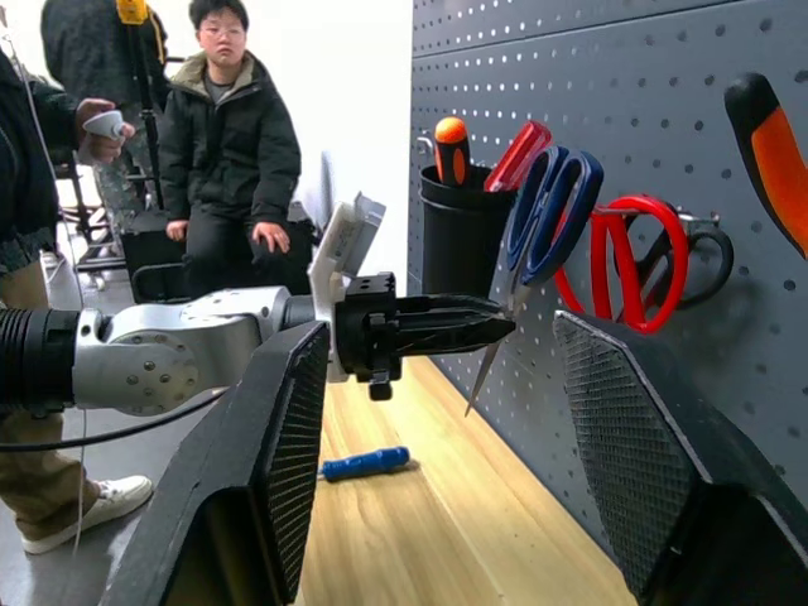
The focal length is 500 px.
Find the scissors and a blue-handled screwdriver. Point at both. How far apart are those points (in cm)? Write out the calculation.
Scissors: pixel (543, 236), depth ≈ 25.9 cm
Blue-handled screwdriver: pixel (383, 461), depth ≈ 49.4 cm
Gap across the image ≈ 21.3 cm
Depth gap = 49.4 - 25.9 = 23.5 cm
Straight-line distance = sqrt(gap across the image^2 + depth gap^2) = sqrt(21.3^2 + 23.5^2) = 31.7 cm
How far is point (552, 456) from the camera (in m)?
0.48
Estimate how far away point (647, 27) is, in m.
0.31
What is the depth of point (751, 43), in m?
0.25
